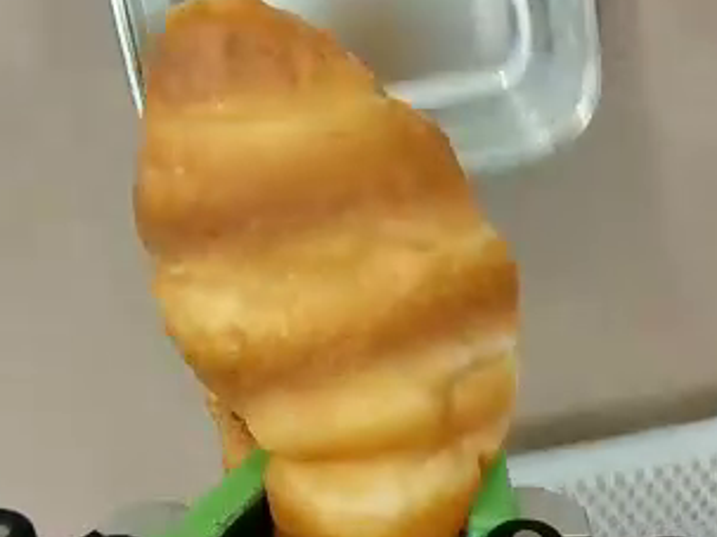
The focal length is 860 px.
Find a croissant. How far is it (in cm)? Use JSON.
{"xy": [334, 280], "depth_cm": 10.7}
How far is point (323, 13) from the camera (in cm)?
27.2
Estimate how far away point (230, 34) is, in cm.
10.8
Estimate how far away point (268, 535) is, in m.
0.12
